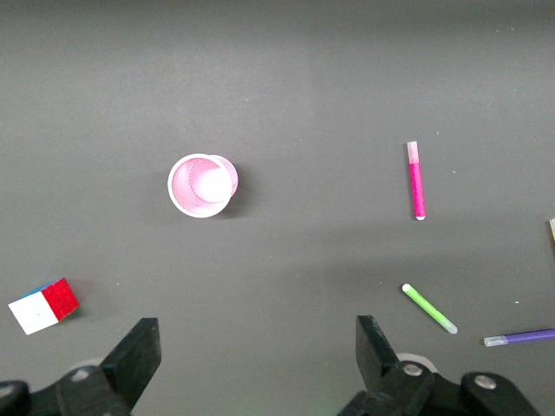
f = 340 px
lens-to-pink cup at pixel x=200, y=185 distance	55.8 centimeters
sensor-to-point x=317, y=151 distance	55.8 centimeters
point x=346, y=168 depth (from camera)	56.4 centimeters
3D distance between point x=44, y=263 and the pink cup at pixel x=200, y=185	32.0 centimeters
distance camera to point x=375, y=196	57.2 centimeters
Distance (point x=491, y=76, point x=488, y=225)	24.8 centimeters
